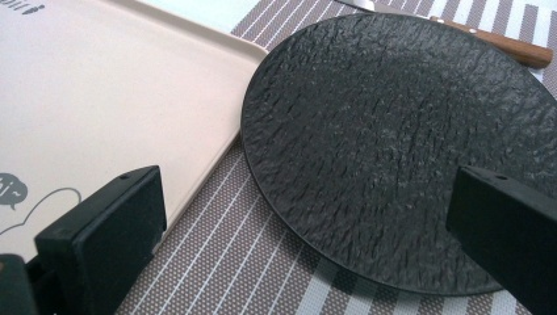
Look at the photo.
As for the surface at x=386, y=32 and the surface at x=226, y=231, the farther away is the surface at x=386, y=32.
The vector from the surface at x=386, y=32 to the surface at x=116, y=143 has a length of 22cm.
From where the picture was taken, the surface at x=289, y=166 is about 17cm away.
Relative to the camera, the surface at x=434, y=239 sits at a depth of 15cm.
The surface at x=189, y=51 has a depth from the camera of 24cm.
The distance between the lens and the surface at x=116, y=143 is 20cm.
